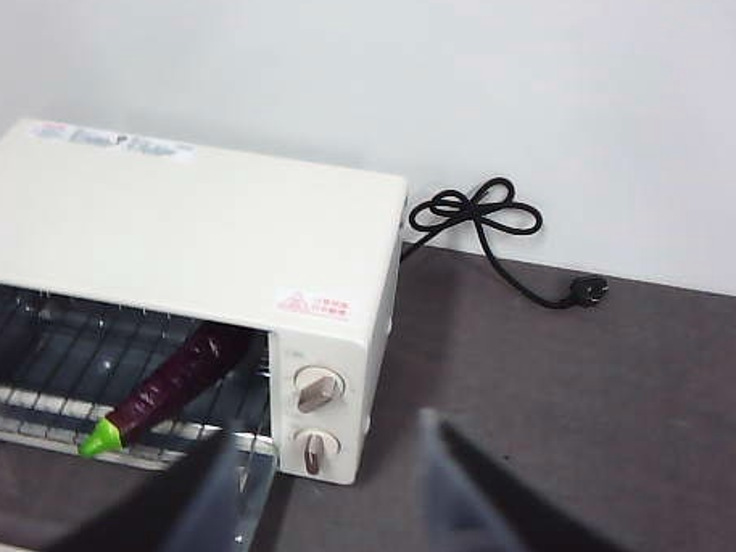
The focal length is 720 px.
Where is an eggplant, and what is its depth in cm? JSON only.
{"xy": [216, 346], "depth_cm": 58.3}
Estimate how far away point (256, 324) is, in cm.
48.9
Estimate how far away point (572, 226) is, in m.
0.828
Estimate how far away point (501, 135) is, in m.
0.769
